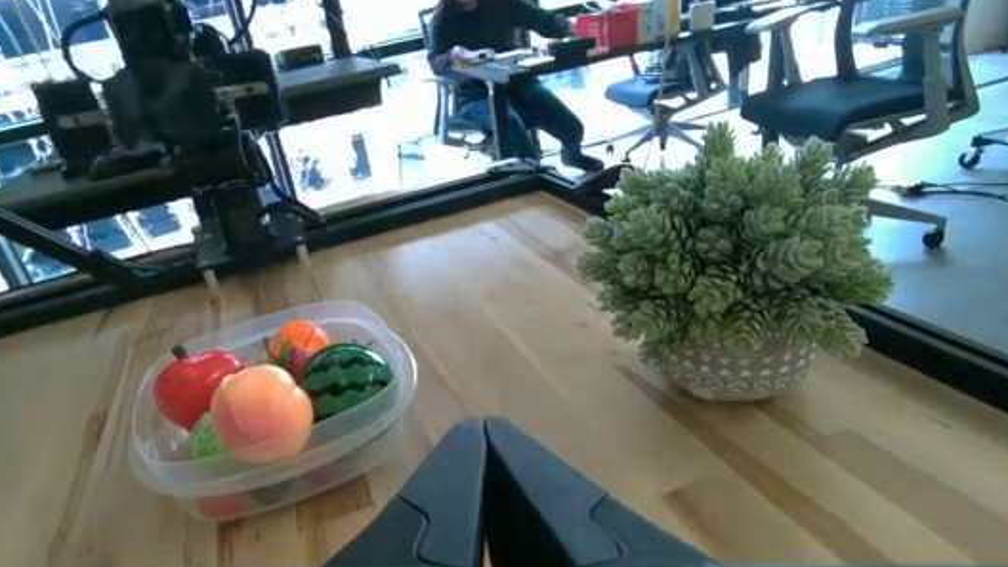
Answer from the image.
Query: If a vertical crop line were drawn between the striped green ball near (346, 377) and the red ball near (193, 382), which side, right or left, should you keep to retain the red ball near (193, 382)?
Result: left
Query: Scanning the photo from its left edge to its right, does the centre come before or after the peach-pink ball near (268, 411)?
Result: after
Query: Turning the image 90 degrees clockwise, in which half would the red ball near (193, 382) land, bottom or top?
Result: top
